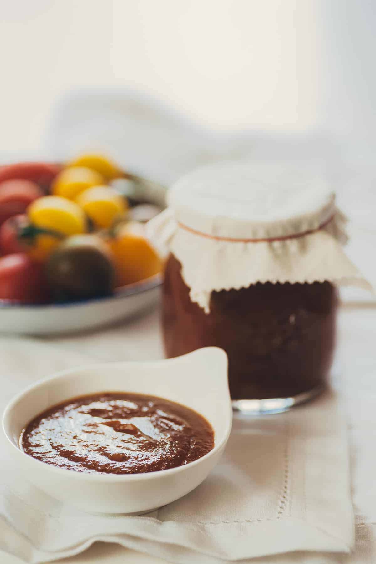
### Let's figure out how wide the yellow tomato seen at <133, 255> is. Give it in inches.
1.4

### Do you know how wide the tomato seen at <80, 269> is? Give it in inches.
1.5

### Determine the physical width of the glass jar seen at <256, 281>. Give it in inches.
3.7

